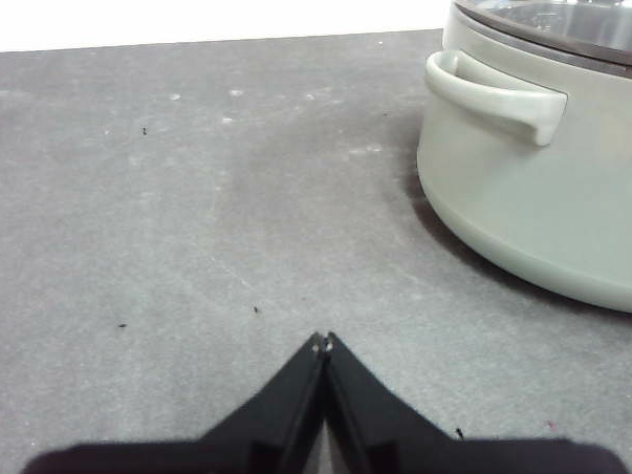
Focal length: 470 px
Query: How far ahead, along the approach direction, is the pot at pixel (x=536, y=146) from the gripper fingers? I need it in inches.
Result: 4.3 in
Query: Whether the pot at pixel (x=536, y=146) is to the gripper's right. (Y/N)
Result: Y
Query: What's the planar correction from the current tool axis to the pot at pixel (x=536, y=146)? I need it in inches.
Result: right: 3.8 in; up: 1.6 in
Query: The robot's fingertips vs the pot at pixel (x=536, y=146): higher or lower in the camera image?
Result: lower
